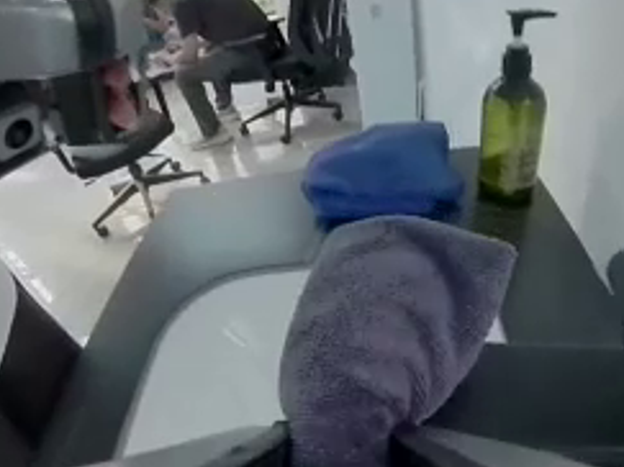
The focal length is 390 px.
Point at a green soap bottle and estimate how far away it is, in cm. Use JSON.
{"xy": [514, 103], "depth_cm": 31.5}
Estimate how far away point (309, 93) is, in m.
2.343
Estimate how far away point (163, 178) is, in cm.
190.2
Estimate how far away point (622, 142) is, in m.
0.374
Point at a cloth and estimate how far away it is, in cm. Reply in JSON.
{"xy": [394, 168], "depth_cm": 38.5}
